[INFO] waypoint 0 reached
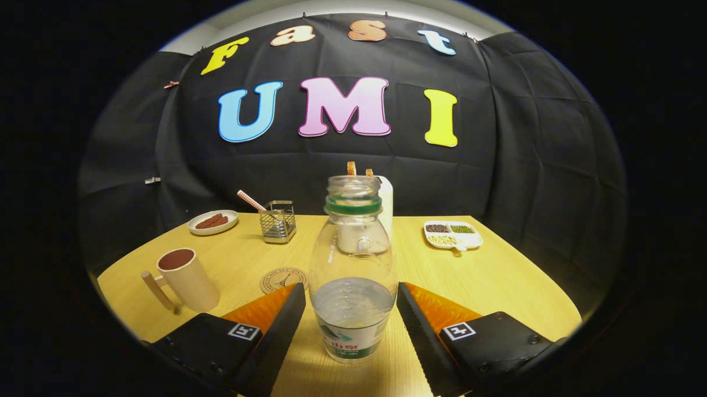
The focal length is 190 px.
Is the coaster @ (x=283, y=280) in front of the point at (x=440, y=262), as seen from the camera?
Yes
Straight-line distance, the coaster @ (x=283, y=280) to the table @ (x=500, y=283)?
0.397 m
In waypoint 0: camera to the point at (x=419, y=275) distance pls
0.306 m
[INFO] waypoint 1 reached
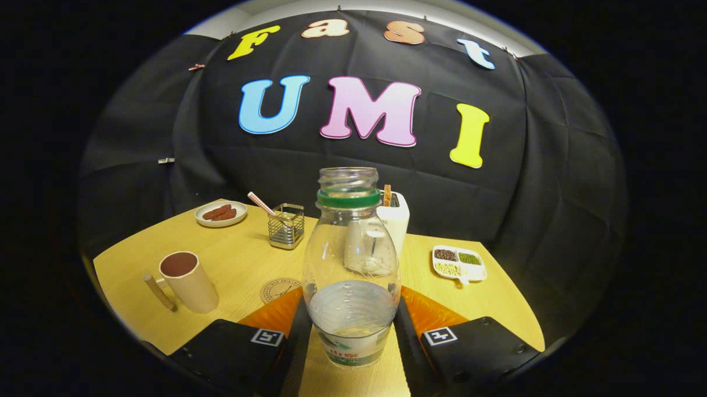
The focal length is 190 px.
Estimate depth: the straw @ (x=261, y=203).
0.398 m
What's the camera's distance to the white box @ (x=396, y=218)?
0.320 m
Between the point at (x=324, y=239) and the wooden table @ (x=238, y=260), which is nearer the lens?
The point at (x=324, y=239)
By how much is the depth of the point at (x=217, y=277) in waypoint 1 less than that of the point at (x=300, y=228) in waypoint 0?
0.246 m
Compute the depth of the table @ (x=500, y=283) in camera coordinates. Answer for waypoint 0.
0.239 m
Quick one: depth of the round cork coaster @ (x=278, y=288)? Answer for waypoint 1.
0.288 m
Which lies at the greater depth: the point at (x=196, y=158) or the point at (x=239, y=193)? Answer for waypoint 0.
The point at (x=196, y=158)
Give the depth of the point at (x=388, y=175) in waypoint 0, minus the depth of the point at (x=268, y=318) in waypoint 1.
0.605 m
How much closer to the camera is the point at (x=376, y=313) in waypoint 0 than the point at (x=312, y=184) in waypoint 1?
0.595 m
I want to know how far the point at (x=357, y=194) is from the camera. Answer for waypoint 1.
0.090 m
